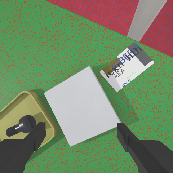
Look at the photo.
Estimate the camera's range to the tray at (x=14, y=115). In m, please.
0.283 metres
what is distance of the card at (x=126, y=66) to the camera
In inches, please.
9.0 inches
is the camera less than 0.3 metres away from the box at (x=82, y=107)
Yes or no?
Yes
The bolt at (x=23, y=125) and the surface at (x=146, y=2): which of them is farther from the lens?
The surface at (x=146, y=2)
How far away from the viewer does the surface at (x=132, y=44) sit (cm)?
22.6 centimetres
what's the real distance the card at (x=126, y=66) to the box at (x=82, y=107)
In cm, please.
11.7 centimetres
